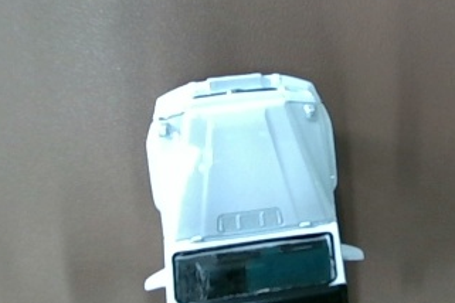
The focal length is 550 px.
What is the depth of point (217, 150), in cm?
14.1
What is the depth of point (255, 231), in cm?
13.8
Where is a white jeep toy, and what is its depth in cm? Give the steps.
Pixel: (253, 262)
Edges: (163, 266), (342, 266)
Apparent size = 342 - 163 = 179 px
Physical size ~ 4.4 cm
Depth = focal length * physical size / apparent size = 550 * 4.4 / 179 = 13.5 cm
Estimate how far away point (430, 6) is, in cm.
17.6
